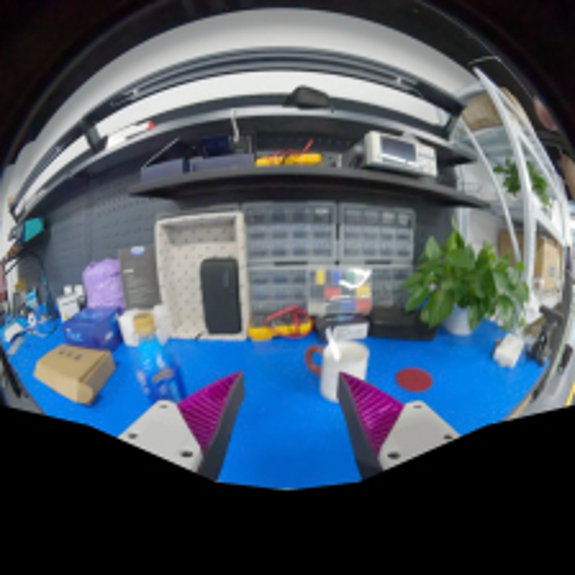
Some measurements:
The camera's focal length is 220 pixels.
Question: Please report the distance between the lens and the green plant @ (468, 278).
A. 28.9 in
B. 18.2 in
Answer: B.

Question: Estimate the camera's range to the surface at (222, 206).
A. 38.9 in
B. 24.3 in
C. 62.4 in
D. 100.0 in
Answer: B.

Question: What distance is the dark door @ (204, 275) from the camera at?
A. 48.7 in
B. 22.6 in
Answer: B.

